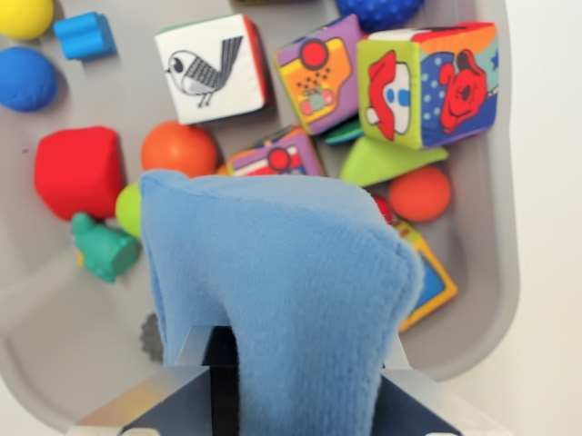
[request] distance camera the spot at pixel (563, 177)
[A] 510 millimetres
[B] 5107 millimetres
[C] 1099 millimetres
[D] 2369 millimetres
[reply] A
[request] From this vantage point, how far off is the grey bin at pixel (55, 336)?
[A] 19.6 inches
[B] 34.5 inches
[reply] A
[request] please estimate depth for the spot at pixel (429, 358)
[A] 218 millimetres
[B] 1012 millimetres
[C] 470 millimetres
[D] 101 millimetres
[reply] C
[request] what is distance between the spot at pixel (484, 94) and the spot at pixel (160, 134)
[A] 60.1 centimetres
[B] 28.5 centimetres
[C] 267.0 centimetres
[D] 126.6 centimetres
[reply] B
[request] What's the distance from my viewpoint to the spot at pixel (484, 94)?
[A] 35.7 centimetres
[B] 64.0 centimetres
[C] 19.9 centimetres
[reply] A
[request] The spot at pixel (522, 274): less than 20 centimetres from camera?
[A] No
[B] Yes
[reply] A
